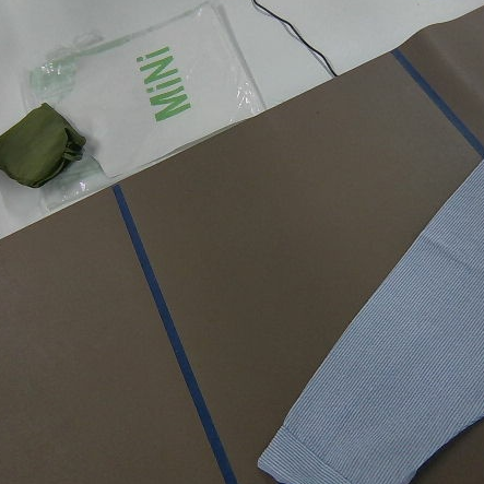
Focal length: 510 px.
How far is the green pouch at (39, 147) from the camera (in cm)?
73.4
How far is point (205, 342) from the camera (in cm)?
52.7
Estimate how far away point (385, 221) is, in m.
0.565
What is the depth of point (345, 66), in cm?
81.2
